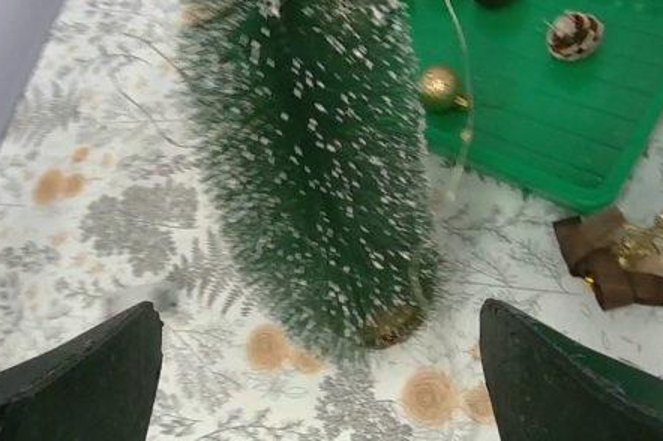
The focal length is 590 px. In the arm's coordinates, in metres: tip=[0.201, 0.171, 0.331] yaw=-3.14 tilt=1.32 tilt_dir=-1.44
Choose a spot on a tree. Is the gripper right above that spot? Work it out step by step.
Tree: pixel (299, 65)
Spot straight below the gripper: (512, 435)
Gap right in the image ~ -0.007 m
Gap up in the image ~ 0.085 m
Image right, in the arm's axes = (cos(yaw), sin(yaw)) = (cos(-3.14), sin(-3.14)) = (-1.000, -0.002)
Image up, in the arm's axes = (-sin(yaw), cos(yaw)) = (0.002, -1.000)
Move = gap right * image right + gap up * image up = -0.007 * (-1.000, -0.002) + 0.085 * (0.002, -1.000) = (0.007, -0.085) m
Goal = tip + move = (0.201, 0.171) + (0.007, -0.085) = (0.208, 0.086) m
Length of the move = sqrt(0.007**2 + (-0.085)**2) = 0.085 m
Lined up (within 0.02 m)? 0.085 >= 0.02, so no
